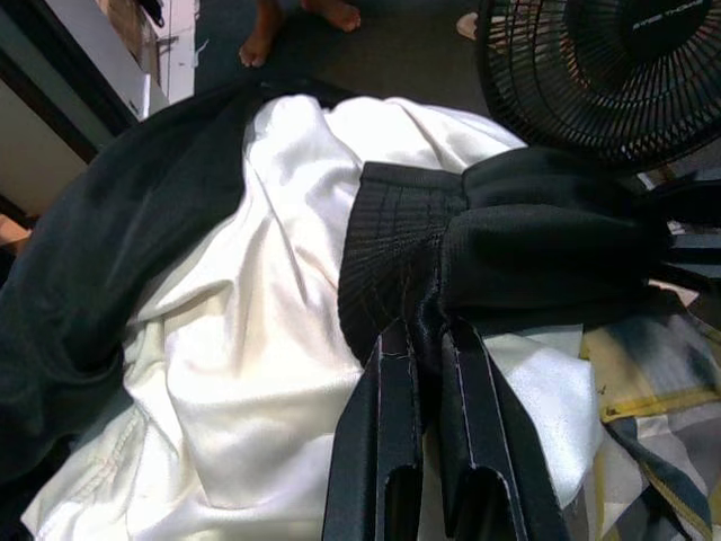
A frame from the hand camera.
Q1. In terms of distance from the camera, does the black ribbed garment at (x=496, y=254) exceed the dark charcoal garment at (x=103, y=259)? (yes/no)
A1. no

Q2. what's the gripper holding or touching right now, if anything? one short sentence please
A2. it's pinching a piece of black ribbed fabric between its jaws.

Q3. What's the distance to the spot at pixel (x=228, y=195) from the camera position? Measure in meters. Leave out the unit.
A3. 0.17

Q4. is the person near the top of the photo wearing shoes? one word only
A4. no

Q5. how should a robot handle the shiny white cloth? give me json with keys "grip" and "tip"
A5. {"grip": "gentle pinch on a raised fold", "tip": "lift slowly so the smooth fabric doesn't slip or snag"}

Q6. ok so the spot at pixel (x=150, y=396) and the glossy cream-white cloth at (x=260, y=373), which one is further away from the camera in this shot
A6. spot at pixel (x=150, y=396)

